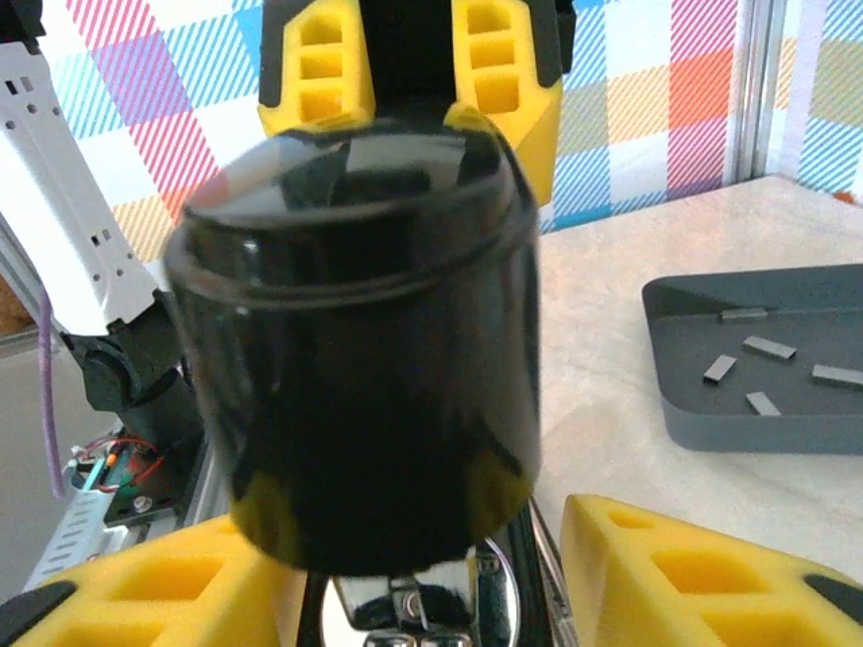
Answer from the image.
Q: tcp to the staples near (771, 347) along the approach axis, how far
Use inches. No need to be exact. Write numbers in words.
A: Twelve inches.
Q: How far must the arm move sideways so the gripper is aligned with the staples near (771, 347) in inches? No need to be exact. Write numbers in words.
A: Eleven inches right.
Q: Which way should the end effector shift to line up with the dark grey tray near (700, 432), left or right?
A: Right.
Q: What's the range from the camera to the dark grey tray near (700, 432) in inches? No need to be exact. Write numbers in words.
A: Fourteen inches.
